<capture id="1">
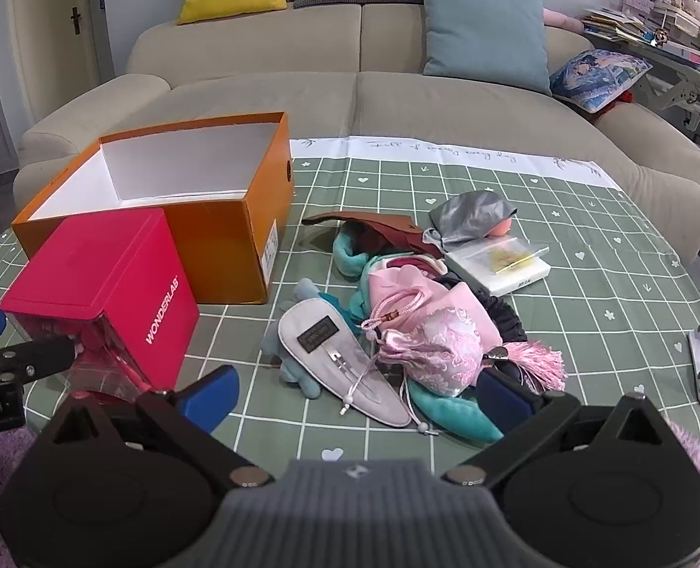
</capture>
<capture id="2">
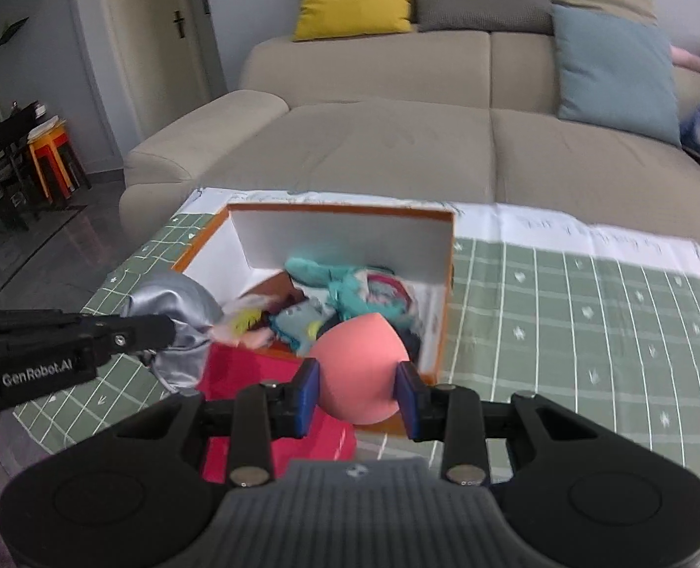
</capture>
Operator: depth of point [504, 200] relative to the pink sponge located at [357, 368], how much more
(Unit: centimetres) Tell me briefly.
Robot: That's about 46.3 cm.
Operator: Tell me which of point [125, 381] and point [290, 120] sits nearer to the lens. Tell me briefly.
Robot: The closer one is point [125, 381].
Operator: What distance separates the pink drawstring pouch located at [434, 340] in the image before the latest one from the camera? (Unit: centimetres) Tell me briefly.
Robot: It's about 24.3 cm away.
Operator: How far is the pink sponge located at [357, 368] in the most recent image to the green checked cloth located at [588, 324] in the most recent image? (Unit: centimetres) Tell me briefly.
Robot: Best guess: 36.0 cm.
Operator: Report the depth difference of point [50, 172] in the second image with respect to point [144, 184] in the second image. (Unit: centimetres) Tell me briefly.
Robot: Looks like 98.3 cm.
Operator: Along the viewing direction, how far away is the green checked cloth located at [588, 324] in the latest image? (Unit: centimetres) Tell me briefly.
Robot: I'd estimate 37.2 cm.
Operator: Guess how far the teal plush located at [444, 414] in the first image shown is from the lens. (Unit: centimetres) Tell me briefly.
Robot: Its depth is about 24.0 cm.
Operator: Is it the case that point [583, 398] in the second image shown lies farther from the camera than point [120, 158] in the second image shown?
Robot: no
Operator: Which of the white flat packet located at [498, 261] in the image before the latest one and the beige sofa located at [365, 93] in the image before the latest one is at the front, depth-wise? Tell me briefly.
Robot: Looks like the white flat packet.
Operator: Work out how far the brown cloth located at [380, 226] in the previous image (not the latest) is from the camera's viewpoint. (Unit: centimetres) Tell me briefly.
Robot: About 33.7 cm.
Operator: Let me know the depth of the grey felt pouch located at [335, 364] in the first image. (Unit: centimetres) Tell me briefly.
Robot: Somewhere near 27.2 cm.
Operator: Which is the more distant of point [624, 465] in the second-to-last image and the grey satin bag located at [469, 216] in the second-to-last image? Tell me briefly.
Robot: That would be the grey satin bag located at [469, 216] in the second-to-last image.
